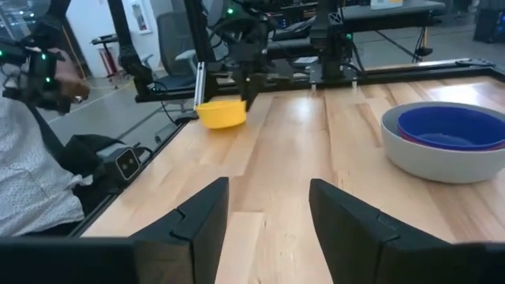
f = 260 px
### Does the TCP fall short of the dark blue bowl seen at (450, 128) after 30 inches along its heading? Write 1 for yes and 0 for no.
0

### Is the dark blue bowl seen at (450, 128) leftward or rightward of the gripper?
right

